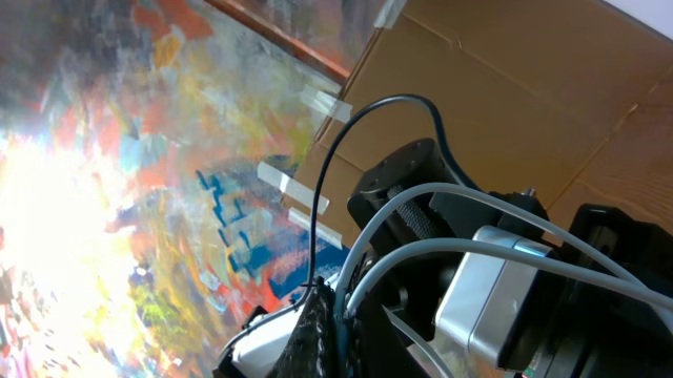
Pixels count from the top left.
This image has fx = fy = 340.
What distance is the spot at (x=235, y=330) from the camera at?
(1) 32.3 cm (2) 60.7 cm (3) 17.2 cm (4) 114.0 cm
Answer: 4
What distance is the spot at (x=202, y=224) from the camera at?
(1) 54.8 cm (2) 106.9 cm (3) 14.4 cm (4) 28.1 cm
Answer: 2
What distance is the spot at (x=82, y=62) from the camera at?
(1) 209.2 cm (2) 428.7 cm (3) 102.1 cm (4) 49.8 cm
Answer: 3
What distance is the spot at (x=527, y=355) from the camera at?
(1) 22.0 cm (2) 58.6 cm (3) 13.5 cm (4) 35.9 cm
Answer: 3
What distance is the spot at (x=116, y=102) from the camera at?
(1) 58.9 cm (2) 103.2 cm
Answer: 2
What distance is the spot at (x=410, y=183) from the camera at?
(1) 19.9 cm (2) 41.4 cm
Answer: 1
